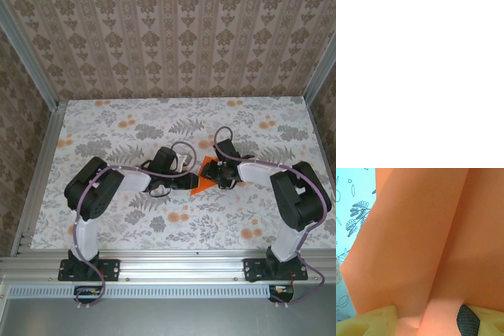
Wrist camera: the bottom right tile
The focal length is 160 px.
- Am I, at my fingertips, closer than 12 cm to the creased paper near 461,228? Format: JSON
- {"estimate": true}
